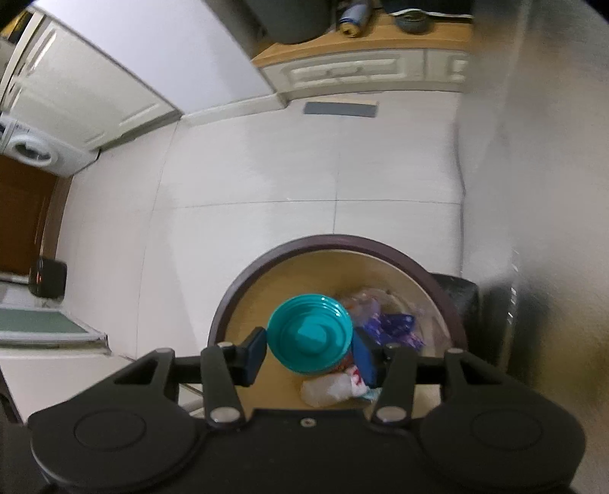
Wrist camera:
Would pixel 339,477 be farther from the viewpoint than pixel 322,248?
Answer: No
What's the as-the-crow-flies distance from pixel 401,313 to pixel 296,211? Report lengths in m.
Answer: 0.525 m
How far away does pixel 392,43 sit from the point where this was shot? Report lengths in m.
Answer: 0.564 m
